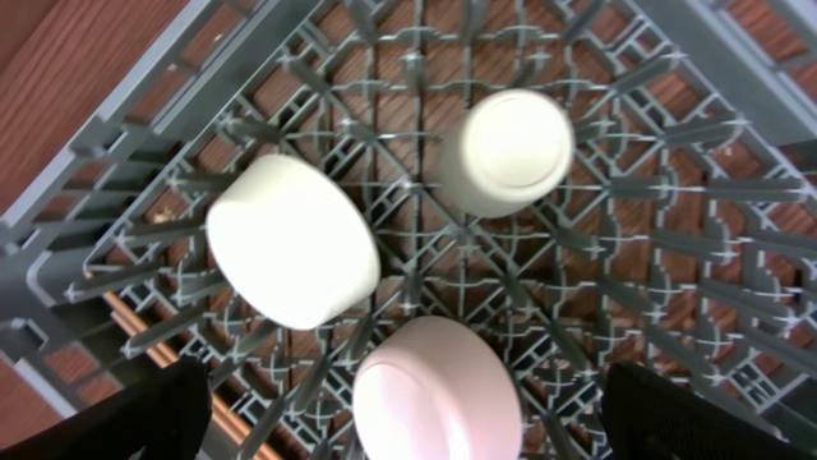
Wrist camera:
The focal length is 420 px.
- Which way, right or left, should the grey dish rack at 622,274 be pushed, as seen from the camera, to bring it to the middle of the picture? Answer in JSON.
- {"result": "left"}
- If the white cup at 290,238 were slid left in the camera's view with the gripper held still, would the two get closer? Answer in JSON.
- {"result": "no"}
